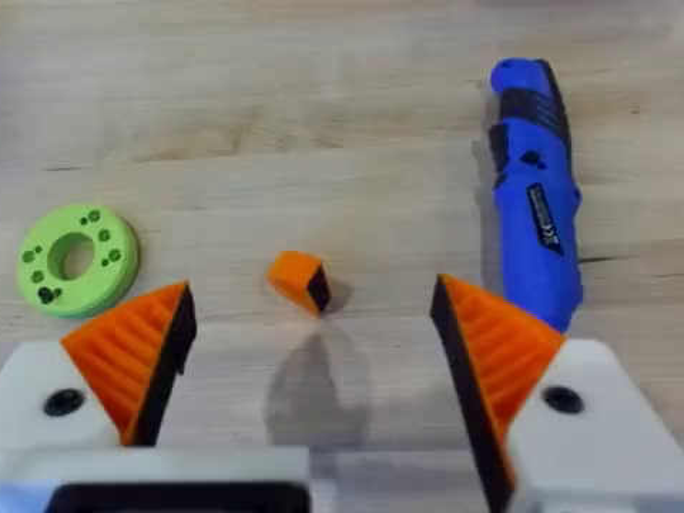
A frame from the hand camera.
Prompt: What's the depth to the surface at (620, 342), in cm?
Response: 37

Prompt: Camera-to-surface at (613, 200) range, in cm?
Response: 40

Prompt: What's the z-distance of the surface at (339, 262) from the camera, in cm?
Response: 39

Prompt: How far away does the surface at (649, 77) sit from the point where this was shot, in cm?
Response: 43

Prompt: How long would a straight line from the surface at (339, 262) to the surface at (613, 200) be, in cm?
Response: 21

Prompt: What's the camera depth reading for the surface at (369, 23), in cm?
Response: 45

